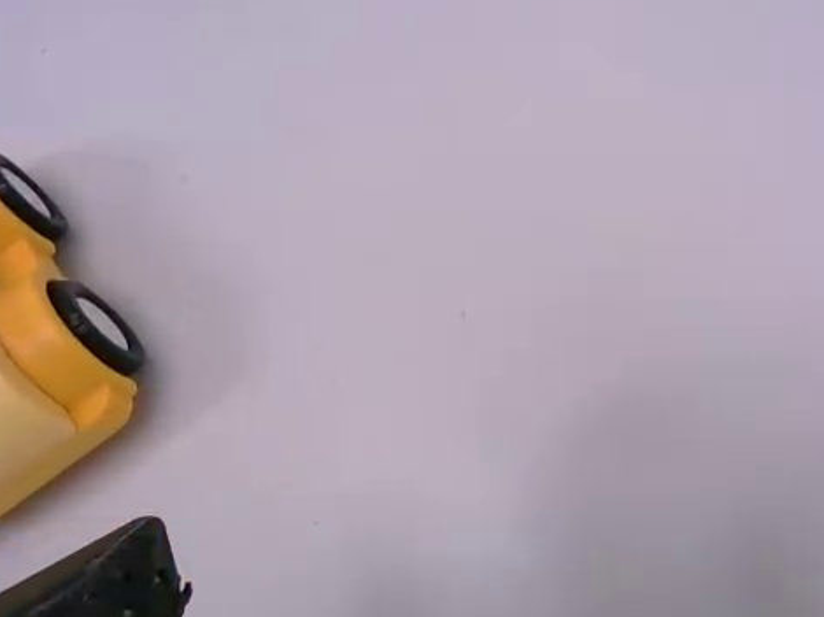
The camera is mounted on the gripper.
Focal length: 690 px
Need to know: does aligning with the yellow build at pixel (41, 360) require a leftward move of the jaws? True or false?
true
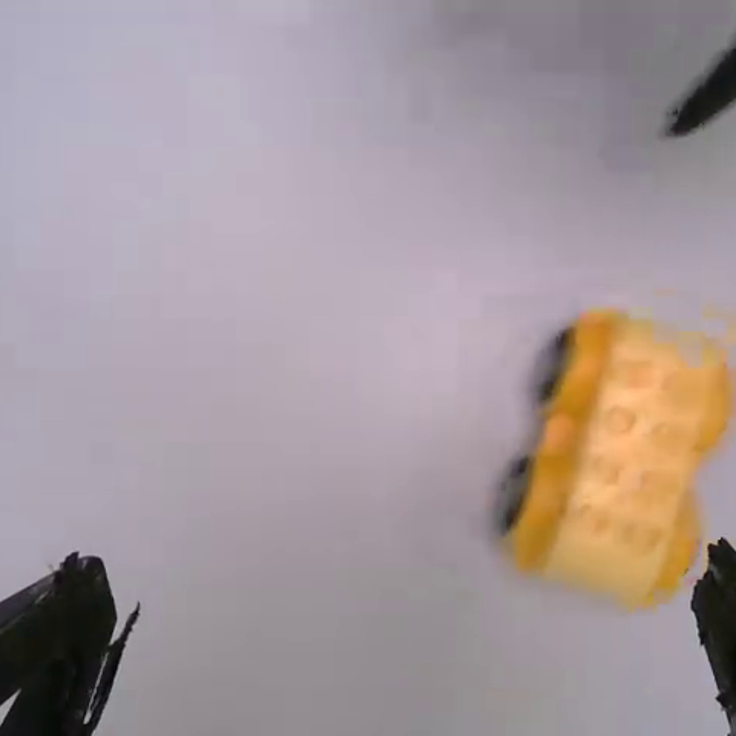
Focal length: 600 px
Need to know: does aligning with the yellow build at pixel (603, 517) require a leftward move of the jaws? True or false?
false
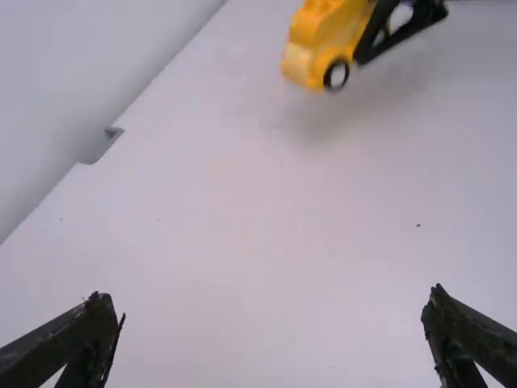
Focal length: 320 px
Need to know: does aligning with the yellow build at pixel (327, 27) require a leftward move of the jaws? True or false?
false
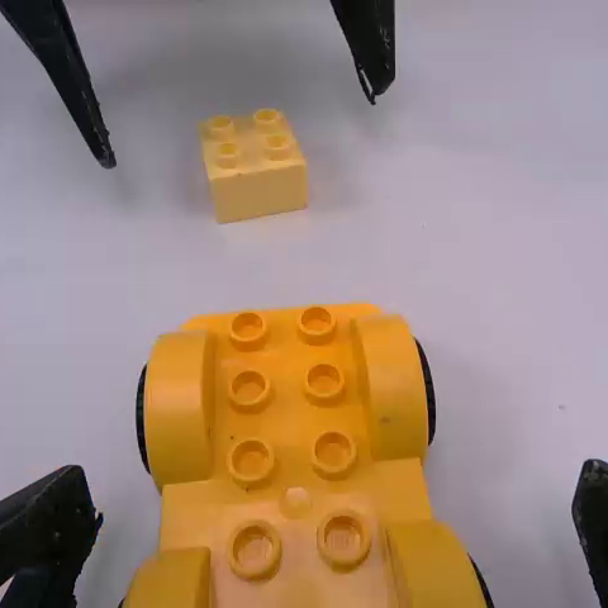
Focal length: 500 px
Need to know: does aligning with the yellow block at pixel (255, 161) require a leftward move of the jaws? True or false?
true
